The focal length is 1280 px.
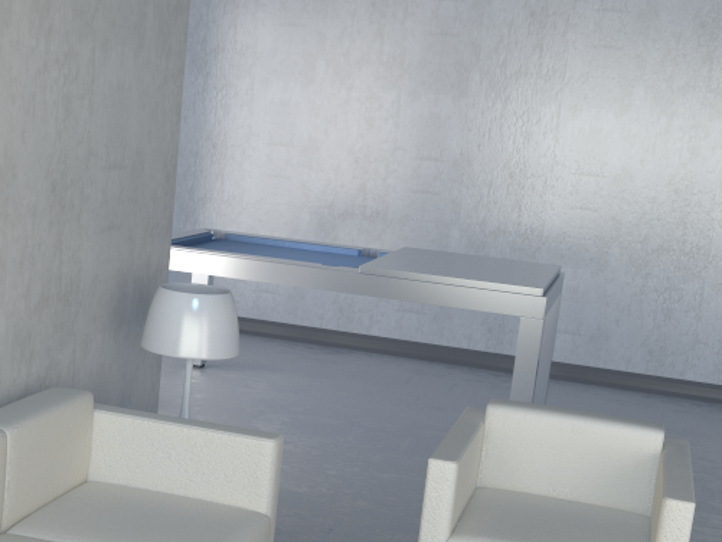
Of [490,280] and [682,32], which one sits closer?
[490,280]

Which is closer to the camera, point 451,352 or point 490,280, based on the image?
point 490,280

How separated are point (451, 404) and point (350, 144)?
209cm

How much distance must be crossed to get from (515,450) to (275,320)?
4.59 metres

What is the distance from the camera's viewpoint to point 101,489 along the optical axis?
12.5 feet

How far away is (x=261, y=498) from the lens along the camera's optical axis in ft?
12.5

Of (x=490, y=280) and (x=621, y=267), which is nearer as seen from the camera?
(x=490, y=280)

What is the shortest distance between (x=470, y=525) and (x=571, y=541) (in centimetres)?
30

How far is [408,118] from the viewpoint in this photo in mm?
8439

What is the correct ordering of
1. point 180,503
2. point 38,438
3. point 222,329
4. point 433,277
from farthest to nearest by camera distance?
1. point 433,277
2. point 222,329
3. point 180,503
4. point 38,438

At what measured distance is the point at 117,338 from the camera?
15.2ft

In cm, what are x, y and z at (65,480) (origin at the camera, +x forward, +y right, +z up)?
(374, -88, -63)

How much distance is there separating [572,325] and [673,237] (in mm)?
809

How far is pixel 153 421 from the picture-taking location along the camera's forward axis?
3870mm

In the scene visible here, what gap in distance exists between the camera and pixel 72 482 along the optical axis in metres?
3.80

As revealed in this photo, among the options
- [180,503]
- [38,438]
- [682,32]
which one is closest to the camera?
[38,438]

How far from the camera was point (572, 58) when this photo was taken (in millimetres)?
8190

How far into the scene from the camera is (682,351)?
821 centimetres

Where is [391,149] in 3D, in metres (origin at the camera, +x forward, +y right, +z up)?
(8.48, 0.19, 0.79)

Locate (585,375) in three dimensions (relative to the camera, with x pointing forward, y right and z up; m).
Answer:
(8.34, 1.43, -0.67)

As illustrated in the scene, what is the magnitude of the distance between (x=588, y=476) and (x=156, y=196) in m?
1.89

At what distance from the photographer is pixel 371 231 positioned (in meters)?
8.57

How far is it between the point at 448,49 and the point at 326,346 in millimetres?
2084
